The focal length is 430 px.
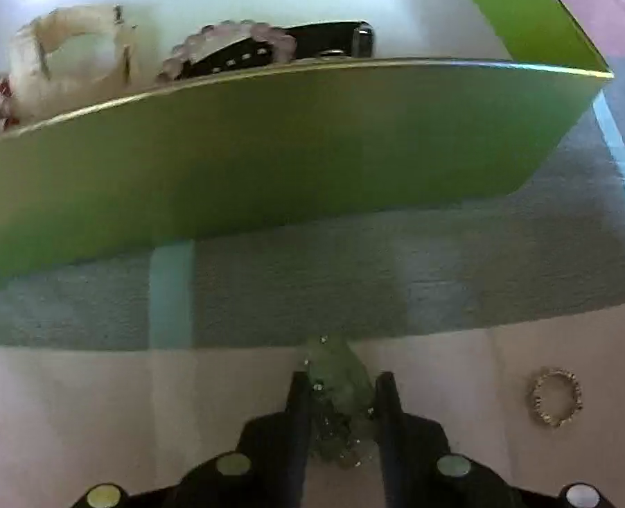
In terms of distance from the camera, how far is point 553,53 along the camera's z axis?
0.113 meters

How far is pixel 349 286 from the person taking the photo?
141 mm

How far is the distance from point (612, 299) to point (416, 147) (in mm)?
108

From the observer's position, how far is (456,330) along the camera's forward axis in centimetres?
13.7

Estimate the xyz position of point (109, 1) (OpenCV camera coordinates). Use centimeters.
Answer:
(-12.2, -15.1, 20.1)

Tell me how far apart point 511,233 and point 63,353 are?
0.560ft

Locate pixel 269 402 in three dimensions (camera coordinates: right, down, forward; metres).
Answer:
(-0.014, 0.046, 0.126)

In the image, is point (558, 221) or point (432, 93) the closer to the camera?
point (432, 93)

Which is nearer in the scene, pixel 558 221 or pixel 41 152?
pixel 41 152

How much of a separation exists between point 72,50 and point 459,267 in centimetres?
19.8

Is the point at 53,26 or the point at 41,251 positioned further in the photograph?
the point at 53,26

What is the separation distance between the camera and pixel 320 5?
0.199 meters

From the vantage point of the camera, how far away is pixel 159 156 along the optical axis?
0.320ft

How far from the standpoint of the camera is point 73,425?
0.388 ft

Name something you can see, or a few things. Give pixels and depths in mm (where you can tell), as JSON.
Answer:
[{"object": "cream bracelet", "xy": [71, 52]}, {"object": "small green charm", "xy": [337, 384], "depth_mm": 122}, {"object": "black strap", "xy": [313, 38], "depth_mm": 151}, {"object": "pale bead bracelet", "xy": [230, 38]}, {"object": "small silver ring", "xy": [556, 396]}, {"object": "green box", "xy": [216, 163], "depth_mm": 106}]

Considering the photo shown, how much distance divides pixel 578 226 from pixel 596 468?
9.9 cm

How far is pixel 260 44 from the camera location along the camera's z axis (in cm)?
15.2

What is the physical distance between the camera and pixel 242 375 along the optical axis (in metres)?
0.129
